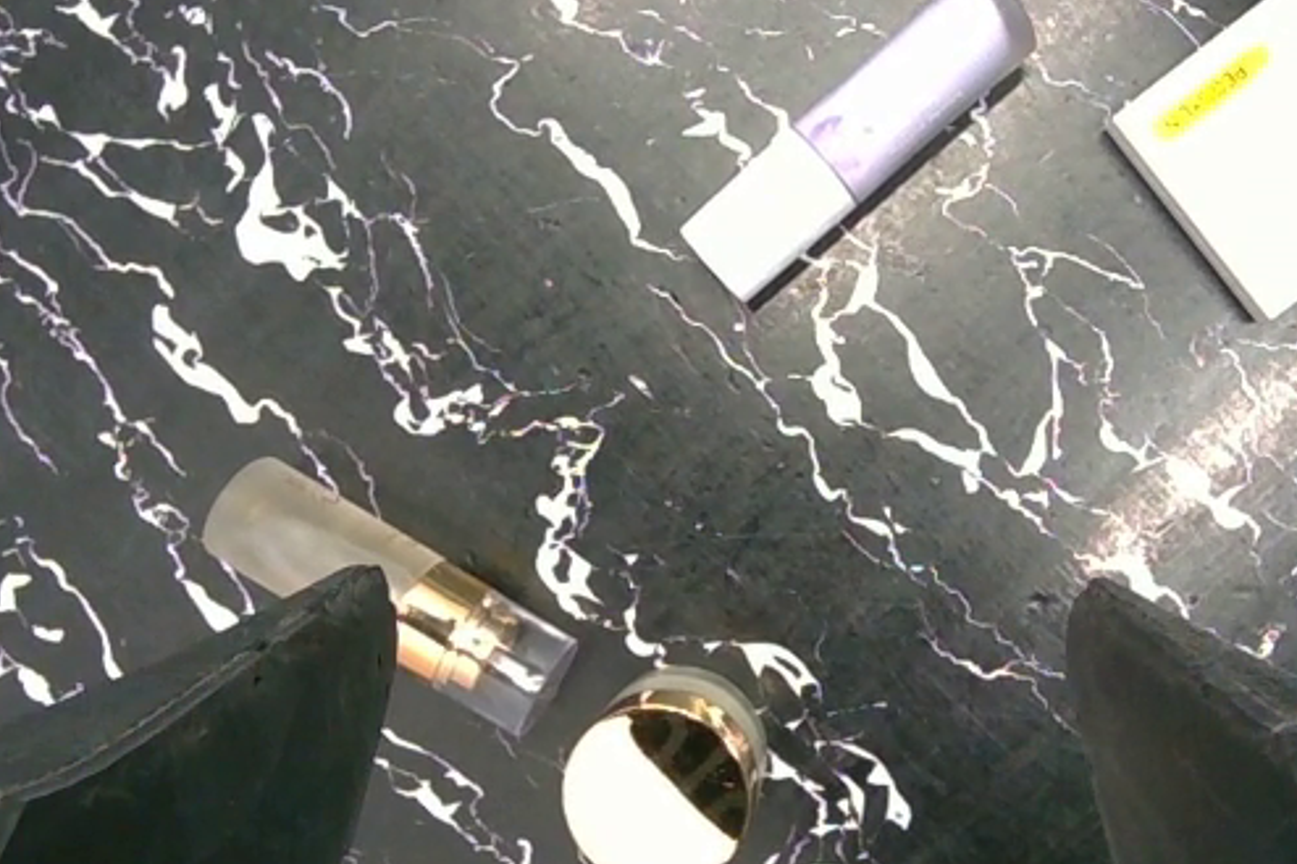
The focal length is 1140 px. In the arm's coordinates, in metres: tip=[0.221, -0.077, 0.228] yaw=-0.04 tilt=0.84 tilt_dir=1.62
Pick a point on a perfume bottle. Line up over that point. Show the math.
Perfume bottle: pixel (481, 649)
Spot straight below the gripper: (802, 486)
Offset right in the picture ≈ -0.096 m
Offset up in the picture ≈ -0.049 m
Picture right, in the arm's axes = (cos(yaw), sin(yaw)) = (cos(-0.04), sin(-0.04)) = (0.999, -0.040)
Picture up, in the arm's axes = (-sin(yaw), cos(yaw)) = (0.040, 0.999)
Move = offset right × picture right + offset up × picture up = -0.096 × (0.999, -0.040) + (-0.049) × (0.040, 0.999) = (-0.098, -0.045) m
New position = tip + move = (0.221, -0.077) + (-0.098, -0.045) = (0.123, -0.122) m
Length of the move = √((-0.098)² + (-0.045)²) = 0.108 m
Lined up to begin with (within 0.02 m)? 0.108 ≥ 0.02, so no
